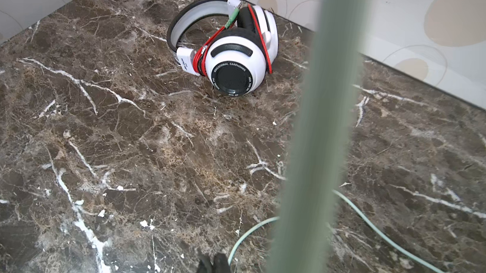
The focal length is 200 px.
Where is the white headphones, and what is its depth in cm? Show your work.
Pixel: (236, 55)
Edges: (205, 75), (244, 7)
Size in pixels = √((244 − 205)² + (75 − 7)²) = 78 px
Physical size ≈ 11.9 cm
Distance = focal length × physical size ÷ size in pixels = 200 × 11.9 ÷ 78 = 30.5 cm
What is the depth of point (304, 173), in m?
0.306
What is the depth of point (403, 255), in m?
0.260
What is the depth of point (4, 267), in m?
0.259
